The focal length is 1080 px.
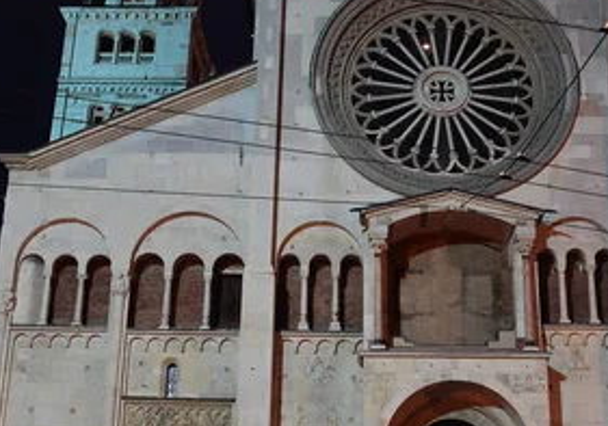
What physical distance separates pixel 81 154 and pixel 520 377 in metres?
9.22

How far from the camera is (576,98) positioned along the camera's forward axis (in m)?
20.8

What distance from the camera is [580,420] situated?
741 inches

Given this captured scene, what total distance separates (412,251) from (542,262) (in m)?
2.46

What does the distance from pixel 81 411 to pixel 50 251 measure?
9.97ft

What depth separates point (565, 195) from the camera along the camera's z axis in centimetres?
2019

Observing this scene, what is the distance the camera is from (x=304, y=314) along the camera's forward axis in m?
19.6

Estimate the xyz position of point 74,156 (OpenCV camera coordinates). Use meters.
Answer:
(-4.36, -1.08, 20.87)

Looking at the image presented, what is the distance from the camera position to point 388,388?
18.3m

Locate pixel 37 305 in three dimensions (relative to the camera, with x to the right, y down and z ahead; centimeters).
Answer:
(-485, 169, 2017)

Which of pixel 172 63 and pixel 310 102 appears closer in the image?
pixel 310 102

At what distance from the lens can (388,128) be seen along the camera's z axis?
21.2 meters

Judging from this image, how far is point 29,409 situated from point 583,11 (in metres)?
13.0

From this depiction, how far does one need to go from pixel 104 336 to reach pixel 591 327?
8794 mm

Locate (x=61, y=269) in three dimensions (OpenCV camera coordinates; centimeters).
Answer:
(-449, 103, 2043)

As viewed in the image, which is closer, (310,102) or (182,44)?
(310,102)

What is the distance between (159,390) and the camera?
19417 mm

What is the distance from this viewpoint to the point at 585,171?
2031cm

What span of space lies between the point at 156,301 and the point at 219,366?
1.76 m

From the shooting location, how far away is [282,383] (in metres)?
19.2

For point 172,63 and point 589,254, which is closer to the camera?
point 589,254
